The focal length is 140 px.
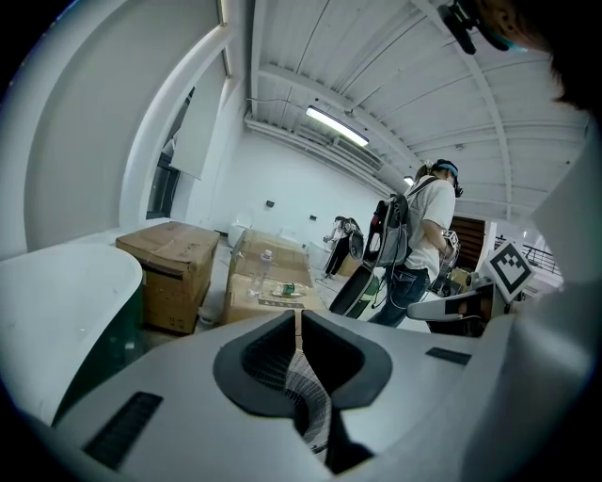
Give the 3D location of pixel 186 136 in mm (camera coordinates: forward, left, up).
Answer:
(934, 1020, 972)

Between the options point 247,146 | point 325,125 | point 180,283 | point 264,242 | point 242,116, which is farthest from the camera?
point 247,146

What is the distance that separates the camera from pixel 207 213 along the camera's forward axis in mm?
2192

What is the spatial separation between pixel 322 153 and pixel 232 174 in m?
2.000

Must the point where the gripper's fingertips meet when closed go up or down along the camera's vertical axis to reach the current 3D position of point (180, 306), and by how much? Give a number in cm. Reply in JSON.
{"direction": "down", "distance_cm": 27.0}

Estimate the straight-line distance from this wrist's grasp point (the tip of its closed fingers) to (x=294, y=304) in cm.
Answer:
65.2

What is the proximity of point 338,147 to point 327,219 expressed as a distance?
1722 mm

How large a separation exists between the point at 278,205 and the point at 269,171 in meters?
0.794

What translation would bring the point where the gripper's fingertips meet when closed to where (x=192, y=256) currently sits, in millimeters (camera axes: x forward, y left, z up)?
(515, 539, -22)

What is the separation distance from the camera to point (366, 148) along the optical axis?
240.5 cm

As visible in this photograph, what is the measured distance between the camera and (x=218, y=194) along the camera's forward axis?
8.199ft

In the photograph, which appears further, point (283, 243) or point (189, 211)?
point (189, 211)

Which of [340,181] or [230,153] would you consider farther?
[340,181]

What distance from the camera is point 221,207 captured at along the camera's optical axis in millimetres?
2799

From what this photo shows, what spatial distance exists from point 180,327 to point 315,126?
3.568m

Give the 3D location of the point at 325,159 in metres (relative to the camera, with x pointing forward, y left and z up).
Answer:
(3.125, -0.704, 1.996)

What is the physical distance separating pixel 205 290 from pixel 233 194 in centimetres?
241.2

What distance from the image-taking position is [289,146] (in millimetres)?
2893

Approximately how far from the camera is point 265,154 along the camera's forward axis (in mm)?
2835

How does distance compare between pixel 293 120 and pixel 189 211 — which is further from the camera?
pixel 293 120

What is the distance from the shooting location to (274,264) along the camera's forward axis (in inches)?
38.00

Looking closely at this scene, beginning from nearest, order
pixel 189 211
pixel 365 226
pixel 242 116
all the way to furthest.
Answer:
pixel 189 211, pixel 242 116, pixel 365 226

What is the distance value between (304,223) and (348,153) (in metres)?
1.890

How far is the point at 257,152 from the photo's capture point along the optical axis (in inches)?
108.96

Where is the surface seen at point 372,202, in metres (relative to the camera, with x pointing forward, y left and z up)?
(3.864, -2.272, 1.162)

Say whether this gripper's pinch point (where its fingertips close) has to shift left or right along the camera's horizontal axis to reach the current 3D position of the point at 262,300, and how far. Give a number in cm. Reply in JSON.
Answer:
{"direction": "left", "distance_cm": 17.0}

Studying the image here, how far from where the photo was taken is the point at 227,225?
2.913 meters
